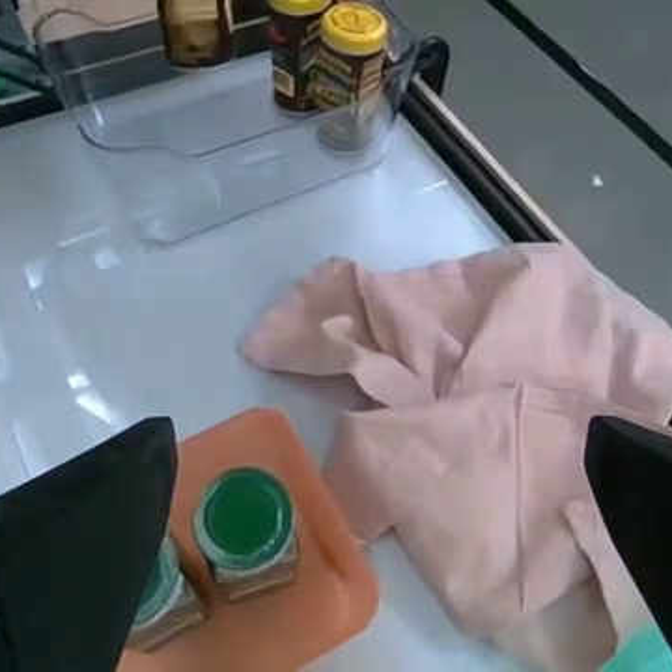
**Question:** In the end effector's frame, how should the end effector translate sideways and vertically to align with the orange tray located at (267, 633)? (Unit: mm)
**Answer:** Left 45 millimeters, down 213 millimeters.

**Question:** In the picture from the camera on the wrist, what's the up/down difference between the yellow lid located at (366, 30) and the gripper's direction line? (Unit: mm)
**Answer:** Up 113 millimeters.

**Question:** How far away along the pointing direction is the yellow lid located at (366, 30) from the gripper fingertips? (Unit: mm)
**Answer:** 405 millimeters.

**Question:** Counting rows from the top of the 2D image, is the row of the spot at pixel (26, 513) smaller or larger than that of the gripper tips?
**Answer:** Larger.

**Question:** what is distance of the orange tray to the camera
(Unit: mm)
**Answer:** 333 millimeters.

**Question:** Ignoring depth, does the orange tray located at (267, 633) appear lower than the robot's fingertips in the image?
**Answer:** Yes.

